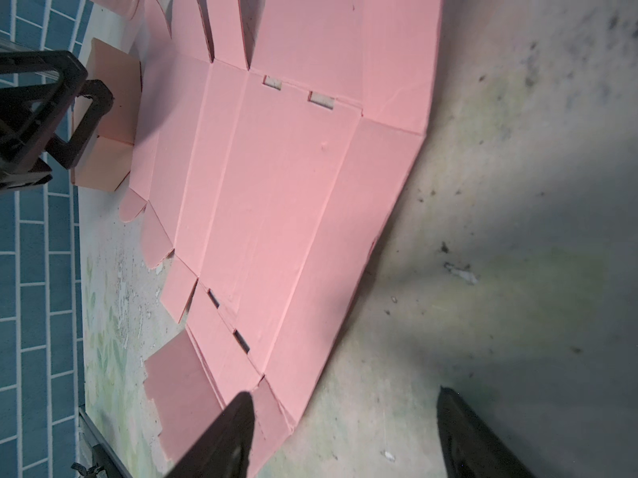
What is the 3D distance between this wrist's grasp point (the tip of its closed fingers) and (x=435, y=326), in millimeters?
44

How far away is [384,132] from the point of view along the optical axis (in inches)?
4.22

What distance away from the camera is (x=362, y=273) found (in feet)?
0.36

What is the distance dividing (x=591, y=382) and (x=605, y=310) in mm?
19

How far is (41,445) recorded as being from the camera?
59.5cm

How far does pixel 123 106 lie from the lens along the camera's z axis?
318mm

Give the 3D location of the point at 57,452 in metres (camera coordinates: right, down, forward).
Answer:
(-0.558, 0.428, 0.609)

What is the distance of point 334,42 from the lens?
133 millimetres

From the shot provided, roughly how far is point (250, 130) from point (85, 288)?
2.033ft

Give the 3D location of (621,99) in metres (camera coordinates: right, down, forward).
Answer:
(0.078, -0.034, 0.065)

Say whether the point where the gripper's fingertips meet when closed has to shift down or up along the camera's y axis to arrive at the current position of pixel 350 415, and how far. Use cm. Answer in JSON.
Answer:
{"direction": "down", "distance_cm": 2.3}

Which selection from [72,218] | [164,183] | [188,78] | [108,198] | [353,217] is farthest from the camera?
[72,218]

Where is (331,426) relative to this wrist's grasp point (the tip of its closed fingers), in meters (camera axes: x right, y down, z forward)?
(0.000, 0.032, 0.038)

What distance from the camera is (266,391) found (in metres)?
0.16

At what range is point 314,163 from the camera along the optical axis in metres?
0.14

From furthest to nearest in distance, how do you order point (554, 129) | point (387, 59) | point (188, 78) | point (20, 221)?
point (20, 221) → point (188, 78) → point (387, 59) → point (554, 129)

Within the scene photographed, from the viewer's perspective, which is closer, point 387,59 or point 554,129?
point 554,129

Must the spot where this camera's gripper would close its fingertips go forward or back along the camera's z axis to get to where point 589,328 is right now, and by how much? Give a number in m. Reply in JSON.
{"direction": "back", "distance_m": 0.025}

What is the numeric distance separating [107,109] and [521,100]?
12.98 inches

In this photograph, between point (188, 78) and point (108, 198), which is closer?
point (188, 78)

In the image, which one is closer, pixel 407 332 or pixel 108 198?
pixel 407 332

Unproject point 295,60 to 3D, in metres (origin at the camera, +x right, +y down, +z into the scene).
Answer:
(-0.012, -0.090, 0.152)

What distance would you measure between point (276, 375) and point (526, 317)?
0.13 metres

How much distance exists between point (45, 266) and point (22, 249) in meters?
0.05

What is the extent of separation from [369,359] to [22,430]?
834 millimetres

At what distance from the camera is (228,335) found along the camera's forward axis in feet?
0.64

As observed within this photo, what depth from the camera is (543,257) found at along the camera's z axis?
0.246ft
